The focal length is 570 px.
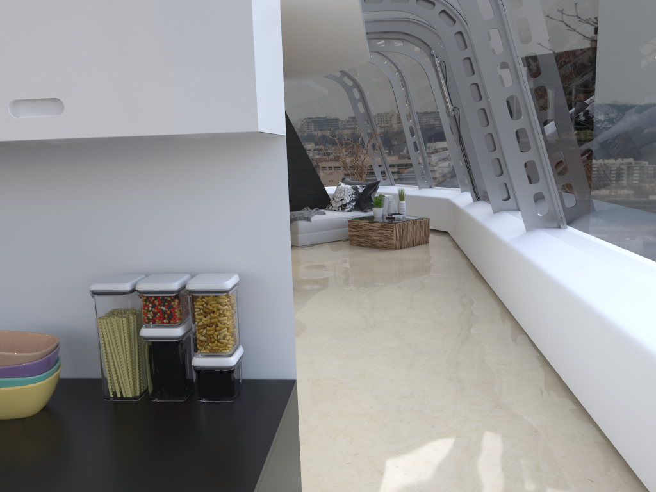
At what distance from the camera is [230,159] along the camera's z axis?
1503 mm

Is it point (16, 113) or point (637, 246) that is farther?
point (637, 246)

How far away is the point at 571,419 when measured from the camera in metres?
3.08

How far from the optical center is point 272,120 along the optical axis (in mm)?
1302

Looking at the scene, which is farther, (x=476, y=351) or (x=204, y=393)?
(x=476, y=351)

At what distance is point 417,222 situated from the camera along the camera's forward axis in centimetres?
875

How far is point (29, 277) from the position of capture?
161 cm

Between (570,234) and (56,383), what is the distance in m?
4.27

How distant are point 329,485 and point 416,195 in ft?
27.7

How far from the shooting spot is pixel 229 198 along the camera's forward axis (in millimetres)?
1522

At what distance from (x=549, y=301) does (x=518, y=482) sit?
1.52m

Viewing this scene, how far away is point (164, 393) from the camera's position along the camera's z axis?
1.45 meters

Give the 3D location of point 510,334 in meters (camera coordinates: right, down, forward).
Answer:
(1.44, 0.70, 4.50)

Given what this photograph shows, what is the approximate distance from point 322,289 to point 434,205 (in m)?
4.53

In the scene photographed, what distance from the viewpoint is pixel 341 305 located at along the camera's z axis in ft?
18.2

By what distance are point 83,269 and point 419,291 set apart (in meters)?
4.71

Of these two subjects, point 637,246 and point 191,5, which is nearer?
point 191,5

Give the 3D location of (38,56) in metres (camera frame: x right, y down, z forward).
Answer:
(-0.59, -0.39, 1.16)

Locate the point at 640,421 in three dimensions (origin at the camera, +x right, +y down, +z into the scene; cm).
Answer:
(132, 74, 241)

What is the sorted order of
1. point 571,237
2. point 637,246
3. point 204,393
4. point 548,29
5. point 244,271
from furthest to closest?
1. point 571,237
2. point 548,29
3. point 637,246
4. point 244,271
5. point 204,393

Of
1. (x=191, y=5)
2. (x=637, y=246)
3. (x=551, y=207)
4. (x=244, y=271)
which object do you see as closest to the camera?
(x=191, y=5)

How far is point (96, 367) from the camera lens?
5.38 feet

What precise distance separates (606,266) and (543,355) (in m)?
0.87
